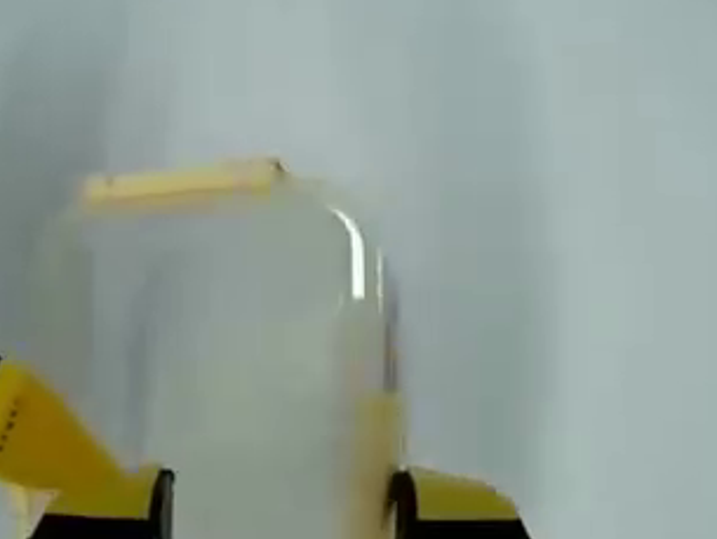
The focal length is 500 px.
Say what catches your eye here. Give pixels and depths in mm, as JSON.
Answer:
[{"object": "white table", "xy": [558, 36], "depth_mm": 204}]

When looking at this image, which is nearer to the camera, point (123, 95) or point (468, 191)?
point (468, 191)

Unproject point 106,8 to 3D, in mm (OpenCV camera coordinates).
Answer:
(-138, -151, 229)

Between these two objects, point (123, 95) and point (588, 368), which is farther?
point (123, 95)

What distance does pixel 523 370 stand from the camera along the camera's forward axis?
18.8 centimetres

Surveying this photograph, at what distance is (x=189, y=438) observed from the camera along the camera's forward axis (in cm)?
19.5

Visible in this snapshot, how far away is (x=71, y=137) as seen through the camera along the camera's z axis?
219 mm

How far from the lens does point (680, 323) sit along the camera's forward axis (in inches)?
7.22

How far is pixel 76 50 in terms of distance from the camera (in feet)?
0.745

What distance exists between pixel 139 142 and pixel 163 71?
3.9 cm

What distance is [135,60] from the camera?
0.727 ft

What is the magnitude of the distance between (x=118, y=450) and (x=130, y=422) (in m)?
0.016

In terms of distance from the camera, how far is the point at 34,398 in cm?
8.8

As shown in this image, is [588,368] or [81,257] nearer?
[588,368]

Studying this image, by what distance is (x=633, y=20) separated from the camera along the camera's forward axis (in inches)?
7.97

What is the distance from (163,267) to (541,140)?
0.568 ft

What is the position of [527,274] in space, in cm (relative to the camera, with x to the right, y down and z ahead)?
(6.8, 0.2, 19.3)

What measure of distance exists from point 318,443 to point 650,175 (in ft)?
0.599
